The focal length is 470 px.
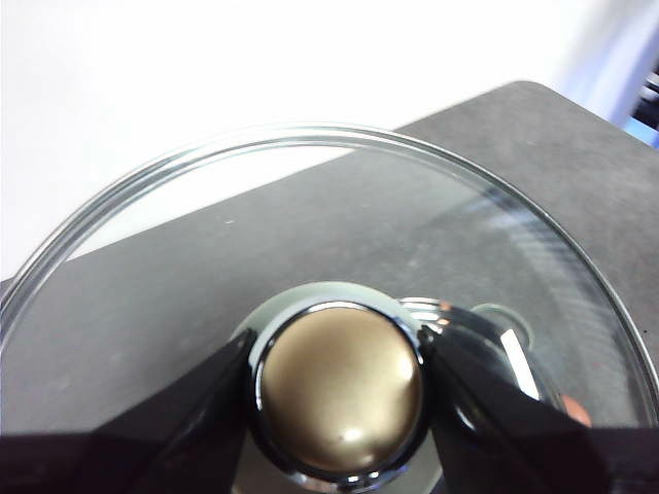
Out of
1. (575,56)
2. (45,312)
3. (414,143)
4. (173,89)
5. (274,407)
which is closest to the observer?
(274,407)

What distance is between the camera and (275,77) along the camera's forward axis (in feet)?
2.159

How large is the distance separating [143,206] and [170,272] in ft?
0.361

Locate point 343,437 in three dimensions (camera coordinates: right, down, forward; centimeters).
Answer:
(0.1, 3.9, 9.7)

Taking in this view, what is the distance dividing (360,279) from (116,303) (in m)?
0.334

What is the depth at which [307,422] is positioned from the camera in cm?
9.8

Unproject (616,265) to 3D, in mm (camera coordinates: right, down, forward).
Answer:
(407, 25, 686)

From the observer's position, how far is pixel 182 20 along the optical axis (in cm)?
53.3

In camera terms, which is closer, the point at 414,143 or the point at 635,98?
the point at 414,143

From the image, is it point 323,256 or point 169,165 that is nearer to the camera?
point 169,165

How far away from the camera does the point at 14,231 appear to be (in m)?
0.600

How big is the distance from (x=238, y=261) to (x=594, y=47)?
96.8 cm

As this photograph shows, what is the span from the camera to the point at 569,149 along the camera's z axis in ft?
2.865

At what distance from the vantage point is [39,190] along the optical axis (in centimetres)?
57.9

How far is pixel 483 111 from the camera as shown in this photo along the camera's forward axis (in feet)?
3.133

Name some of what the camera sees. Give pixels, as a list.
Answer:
- clear glass lid [310, 206]

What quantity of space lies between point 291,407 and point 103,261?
26.35 inches

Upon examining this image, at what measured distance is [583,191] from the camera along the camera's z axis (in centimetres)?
79.5
